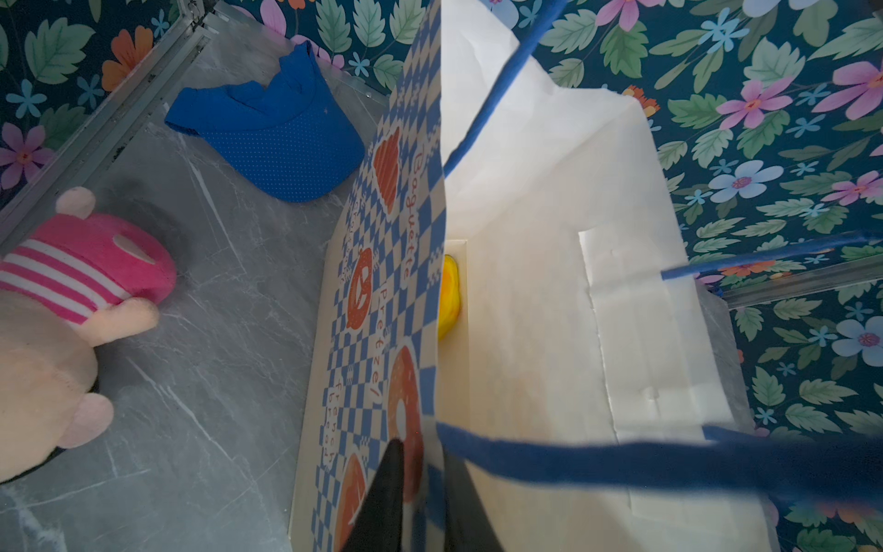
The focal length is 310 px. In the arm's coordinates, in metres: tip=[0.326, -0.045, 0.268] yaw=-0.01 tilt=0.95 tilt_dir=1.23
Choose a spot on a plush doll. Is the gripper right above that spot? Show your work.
Plush doll: pixel (87, 277)
Spot straight below the gripper: (317, 433)
Gap right in the image: about -0.179 m
Gap up in the image: about 0.100 m
Image right, in the arm's axes = (cos(yaw), sin(yaw)) = (cos(-0.01), sin(-0.01)) = (1.000, -0.010)
Image up, in the arm's axes = (-sin(yaw), cos(yaw)) = (0.010, 1.000)
Move = gap right * image right + gap up * image up = -0.179 * (1.000, -0.010) + 0.100 * (0.010, 1.000) = (-0.178, 0.102) m
Target = tip + move = (0.326, -0.045) + (-0.178, 0.102) = (0.148, 0.057) m
Distance to move = sqrt((-0.178)^2 + 0.102^2) = 0.205 m
Lined up (within 0.02 m)? 0.205 >= 0.02, so no
